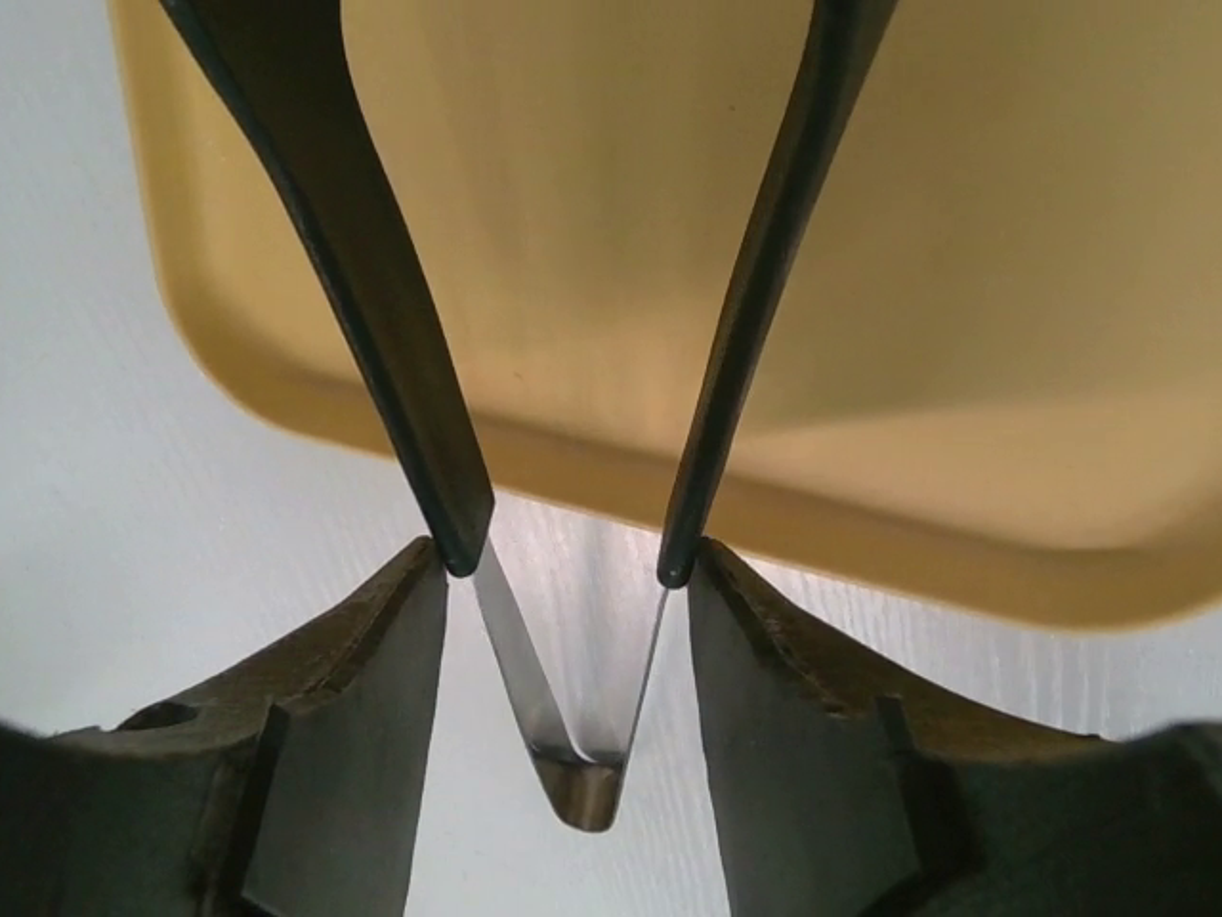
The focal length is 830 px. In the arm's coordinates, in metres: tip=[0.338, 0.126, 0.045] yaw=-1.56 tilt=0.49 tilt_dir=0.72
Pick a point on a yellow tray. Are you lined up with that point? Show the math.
Yellow tray: at (1056, 430)
Spot straight below the gripper: (614, 475)
Gap right in the image ≈ 0.079 m
Gap up in the image ≈ 0.023 m
Image right, in the arm's axes = (cos(yaw), sin(yaw)) = (cos(-1.56), sin(-1.56)) = (0.011, -1.000)
Image up, in the arm's axes = (-sin(yaw), cos(yaw)) = (1.000, 0.011)
Move = gap right × image right + gap up × image up = 0.079 × (0.011, -1.000) + 0.023 × (1.000, 0.011) = (0.024, -0.079) m
Goal = tip + move = (0.338, 0.126) + (0.024, -0.079) = (0.362, 0.047) m
Distance to move = √(0.024² + (-0.079)²) = 0.083 m
Lined up (within 0.02 m)? 0.083 ≥ 0.02, so no
